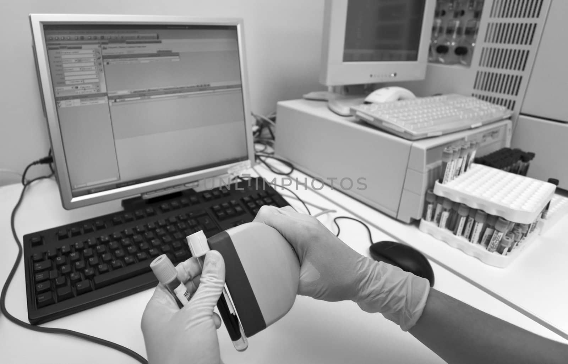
From this vantage point, how far off is the computer mouse @ (403, 258)? (Unit: m) 0.610
how wide would u say the computer monitor @ (142, 103) is
(Unit: m) 0.344
Where along the depth axis is the computer monitor @ (142, 103), counting from the camera? (Unit: m) 0.679
If I drew a straight line from the computer monitor @ (142, 103) to the black keyboard @ (128, 246), how long would it be? (Unit: m) 0.242
Tell me the distance from the viewpoint to the black keyboard @ (128, 246). (Unit: m) 0.595
What's the camera's distance to the tray of test tubes @ (498, 192)? (Unit: m) 0.662
